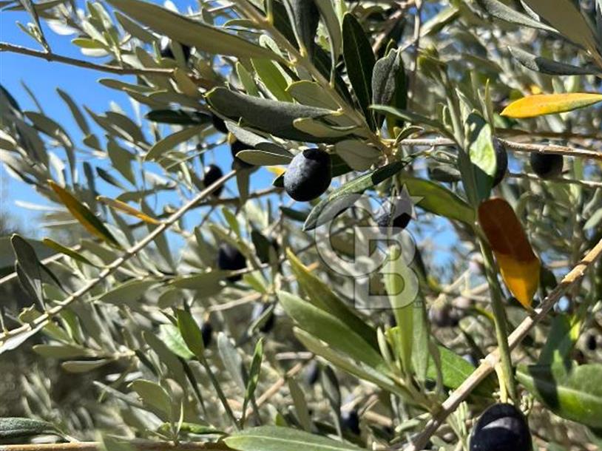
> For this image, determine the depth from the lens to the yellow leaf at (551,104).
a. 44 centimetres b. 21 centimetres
a
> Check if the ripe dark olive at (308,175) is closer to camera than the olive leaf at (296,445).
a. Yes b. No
b
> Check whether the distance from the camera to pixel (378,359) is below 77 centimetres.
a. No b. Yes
b
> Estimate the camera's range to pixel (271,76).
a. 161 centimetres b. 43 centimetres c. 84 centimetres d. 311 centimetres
b
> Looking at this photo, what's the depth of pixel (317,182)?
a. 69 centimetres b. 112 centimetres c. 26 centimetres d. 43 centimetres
d
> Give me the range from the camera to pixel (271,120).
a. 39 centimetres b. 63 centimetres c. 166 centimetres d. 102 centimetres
a
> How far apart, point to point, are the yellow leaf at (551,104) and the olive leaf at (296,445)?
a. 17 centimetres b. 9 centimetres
a
